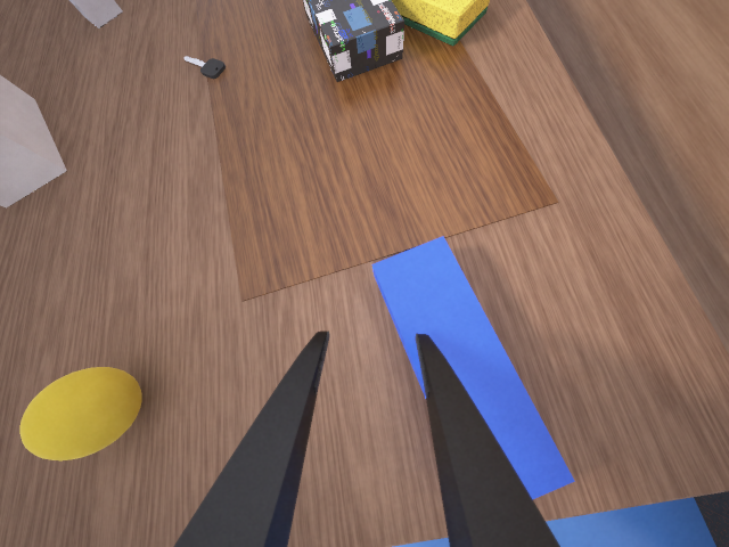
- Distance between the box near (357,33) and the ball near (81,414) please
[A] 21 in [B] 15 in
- [B] 15 in
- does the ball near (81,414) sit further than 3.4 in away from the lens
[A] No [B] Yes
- [B] Yes
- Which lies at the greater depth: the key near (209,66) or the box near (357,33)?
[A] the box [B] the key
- [B] the key
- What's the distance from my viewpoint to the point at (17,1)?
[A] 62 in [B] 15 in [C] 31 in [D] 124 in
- [B] 15 in
